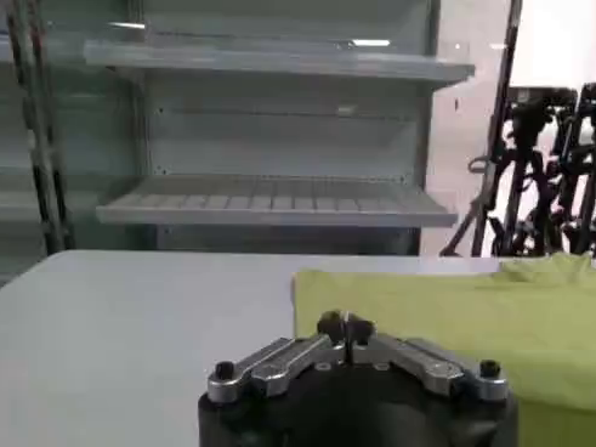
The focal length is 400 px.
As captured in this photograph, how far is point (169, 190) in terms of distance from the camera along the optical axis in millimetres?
1178

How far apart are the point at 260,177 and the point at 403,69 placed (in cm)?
59.1

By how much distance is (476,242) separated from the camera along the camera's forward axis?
3.061 feet

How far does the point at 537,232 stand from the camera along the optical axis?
1073 mm

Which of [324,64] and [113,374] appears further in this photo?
[324,64]

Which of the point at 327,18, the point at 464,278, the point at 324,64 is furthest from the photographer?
the point at 327,18

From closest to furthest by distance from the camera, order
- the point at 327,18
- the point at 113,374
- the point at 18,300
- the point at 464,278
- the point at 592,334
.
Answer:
the point at 113,374 → the point at 592,334 → the point at 18,300 → the point at 464,278 → the point at 327,18

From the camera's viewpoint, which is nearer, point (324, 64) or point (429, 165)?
point (324, 64)

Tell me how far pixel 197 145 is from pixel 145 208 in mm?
373

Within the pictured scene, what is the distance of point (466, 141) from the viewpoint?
4.413 feet

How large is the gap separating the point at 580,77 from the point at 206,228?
1534 mm

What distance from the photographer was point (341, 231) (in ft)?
4.506

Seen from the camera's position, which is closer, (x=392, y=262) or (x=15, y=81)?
(x=392, y=262)

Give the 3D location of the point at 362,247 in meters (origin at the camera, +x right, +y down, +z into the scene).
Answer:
(0.225, 0.082, 1.389)

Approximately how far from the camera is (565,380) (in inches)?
12.33

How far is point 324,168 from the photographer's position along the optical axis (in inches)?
52.87

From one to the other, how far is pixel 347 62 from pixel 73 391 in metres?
0.843

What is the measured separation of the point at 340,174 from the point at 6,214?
0.924 metres

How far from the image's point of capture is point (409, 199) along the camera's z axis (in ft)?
3.753

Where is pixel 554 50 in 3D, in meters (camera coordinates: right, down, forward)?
(0.970, -0.656, 1.460)

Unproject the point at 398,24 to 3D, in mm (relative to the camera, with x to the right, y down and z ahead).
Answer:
(321, -630, 1258)

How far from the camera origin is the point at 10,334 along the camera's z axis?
37.7cm

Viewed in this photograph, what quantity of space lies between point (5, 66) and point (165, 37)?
1.577 feet
